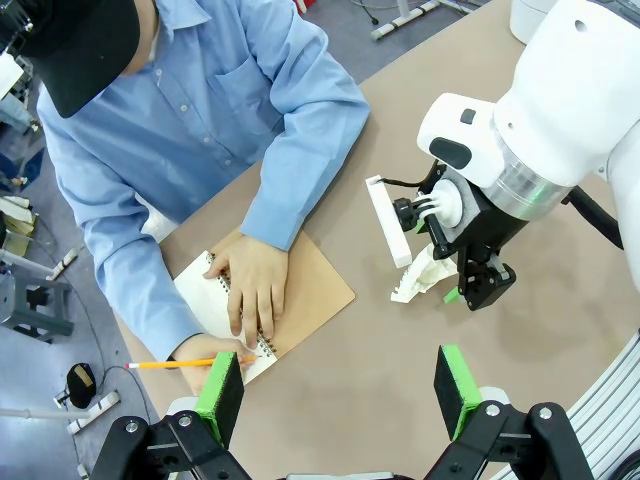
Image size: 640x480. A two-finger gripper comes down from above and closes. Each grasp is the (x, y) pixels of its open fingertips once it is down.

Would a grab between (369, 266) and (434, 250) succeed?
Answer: Yes

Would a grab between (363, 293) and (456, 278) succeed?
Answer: No

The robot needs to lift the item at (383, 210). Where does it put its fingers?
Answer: [[371, 235], [442, 210]]

